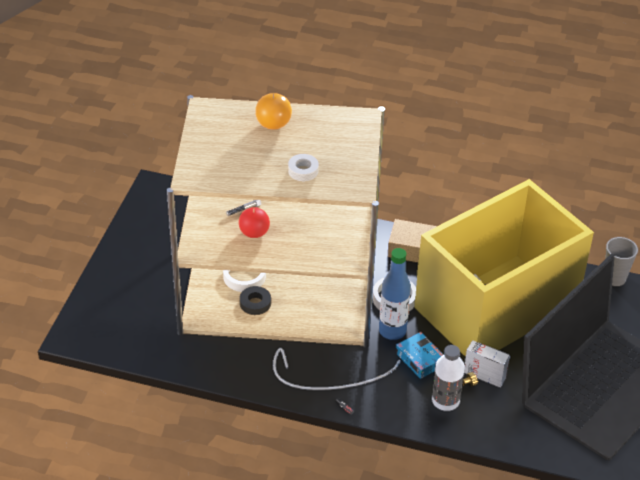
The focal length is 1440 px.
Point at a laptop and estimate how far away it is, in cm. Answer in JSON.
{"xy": [585, 368], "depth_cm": 299.9}
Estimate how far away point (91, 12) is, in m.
5.05
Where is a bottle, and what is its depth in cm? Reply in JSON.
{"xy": [448, 379], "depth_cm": 286.0}
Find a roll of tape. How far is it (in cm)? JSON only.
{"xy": [258, 306], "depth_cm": 308.1}
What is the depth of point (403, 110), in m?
4.70
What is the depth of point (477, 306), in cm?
290.7
